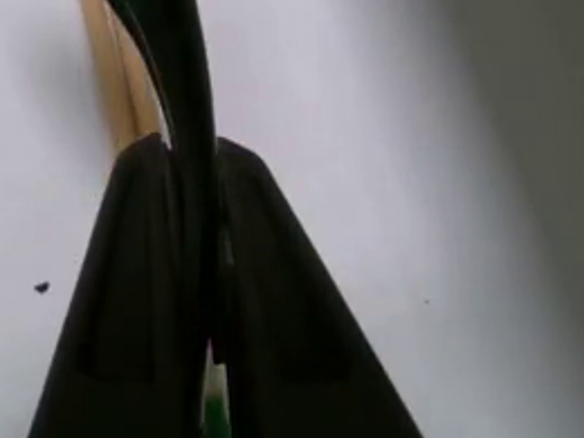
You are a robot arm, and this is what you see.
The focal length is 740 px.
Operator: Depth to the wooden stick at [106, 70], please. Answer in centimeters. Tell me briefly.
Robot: The wooden stick at [106, 70] is at a depth of 18.1 centimeters.
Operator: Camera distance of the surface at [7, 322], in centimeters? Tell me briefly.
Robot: The distance between the lens and the surface at [7, 322] is 17.0 centimeters.
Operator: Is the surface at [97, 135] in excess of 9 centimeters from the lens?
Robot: Yes.
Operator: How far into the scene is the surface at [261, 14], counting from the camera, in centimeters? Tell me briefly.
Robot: The camera is separated from the surface at [261, 14] by 20.1 centimeters.
